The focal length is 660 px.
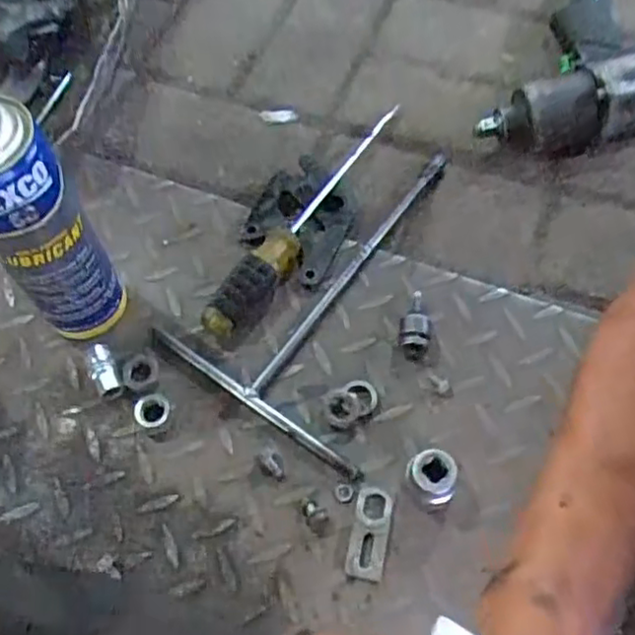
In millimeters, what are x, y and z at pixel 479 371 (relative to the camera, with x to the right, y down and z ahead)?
(125, 41, 510)

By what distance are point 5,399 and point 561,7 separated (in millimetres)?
666

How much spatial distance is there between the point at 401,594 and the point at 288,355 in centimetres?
18.9

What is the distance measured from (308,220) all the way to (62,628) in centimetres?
36.4

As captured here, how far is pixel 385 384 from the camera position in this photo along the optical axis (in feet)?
1.664

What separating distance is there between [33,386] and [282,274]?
21.1 centimetres

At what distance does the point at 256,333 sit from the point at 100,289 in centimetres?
12.3

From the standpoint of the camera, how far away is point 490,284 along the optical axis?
0.552 metres

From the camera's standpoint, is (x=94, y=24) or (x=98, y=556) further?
(x=94, y=24)

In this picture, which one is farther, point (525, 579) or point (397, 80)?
point (397, 80)

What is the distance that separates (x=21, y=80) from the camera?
0.648 m

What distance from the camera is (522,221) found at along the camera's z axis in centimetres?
58.8

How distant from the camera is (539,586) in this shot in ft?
0.888

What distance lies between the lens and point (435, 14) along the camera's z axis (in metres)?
0.696

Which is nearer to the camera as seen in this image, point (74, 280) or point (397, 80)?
point (74, 280)

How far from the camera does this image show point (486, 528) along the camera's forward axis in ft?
1.508

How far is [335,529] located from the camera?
18.21 inches

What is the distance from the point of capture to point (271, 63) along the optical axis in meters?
0.717

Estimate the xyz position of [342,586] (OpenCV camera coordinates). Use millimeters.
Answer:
(17, 181, 445)

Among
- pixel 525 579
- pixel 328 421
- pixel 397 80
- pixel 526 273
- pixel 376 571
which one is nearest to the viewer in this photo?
pixel 525 579

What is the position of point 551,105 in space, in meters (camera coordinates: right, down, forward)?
(0.205, -0.186, 0.579)

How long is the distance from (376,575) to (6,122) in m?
0.363

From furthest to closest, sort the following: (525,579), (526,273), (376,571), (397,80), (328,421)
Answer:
(397,80) → (526,273) → (328,421) → (376,571) → (525,579)
